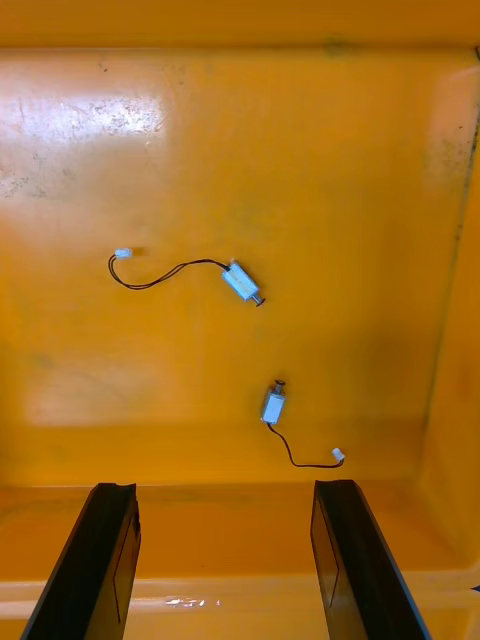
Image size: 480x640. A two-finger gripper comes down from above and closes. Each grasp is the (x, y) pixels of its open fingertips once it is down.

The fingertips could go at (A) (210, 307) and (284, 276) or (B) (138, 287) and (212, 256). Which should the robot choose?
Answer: A

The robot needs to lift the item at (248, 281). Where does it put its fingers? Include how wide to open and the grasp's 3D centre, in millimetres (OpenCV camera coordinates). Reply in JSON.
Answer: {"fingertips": [[218, 298], [264, 263]], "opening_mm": 34, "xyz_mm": [6, -17, 228]}

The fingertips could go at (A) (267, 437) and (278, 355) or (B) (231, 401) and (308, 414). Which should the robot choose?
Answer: B

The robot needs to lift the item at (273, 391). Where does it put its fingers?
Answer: [[247, 393], [298, 402]]

